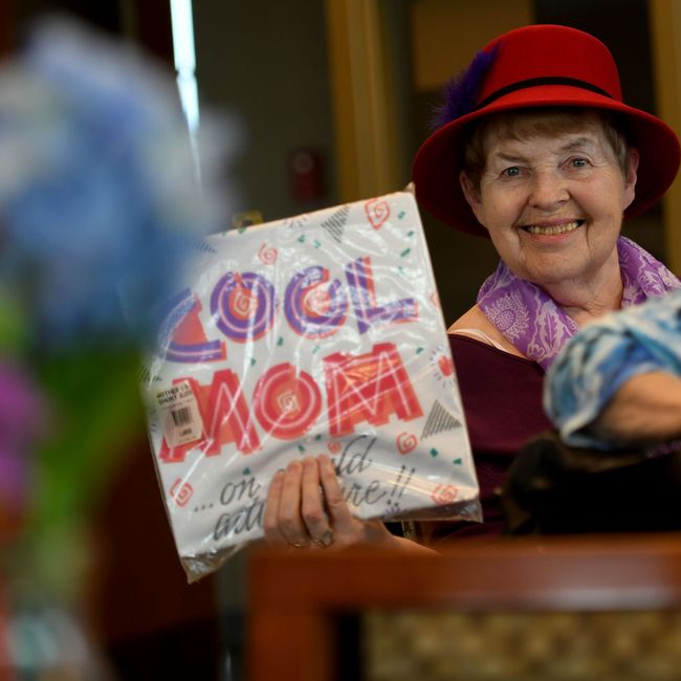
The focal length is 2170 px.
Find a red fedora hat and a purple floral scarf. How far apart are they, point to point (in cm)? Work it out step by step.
Red fedora hat: at (535, 88), depth ≈ 226.6 cm
Purple floral scarf: at (548, 317), depth ≈ 225.9 cm
Difference across the image ≈ 24.0 cm
Depth difference = 226.6 − 225.9 = 0.7 cm
Total distance = √(difference across the image² + depth difference²) = √(24.0² + 0.7²) = 24.0 cm
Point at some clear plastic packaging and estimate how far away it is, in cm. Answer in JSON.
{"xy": [306, 378], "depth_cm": 191.0}
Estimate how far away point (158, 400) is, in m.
1.914
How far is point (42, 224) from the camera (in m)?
1.100
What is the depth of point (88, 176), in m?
1.107
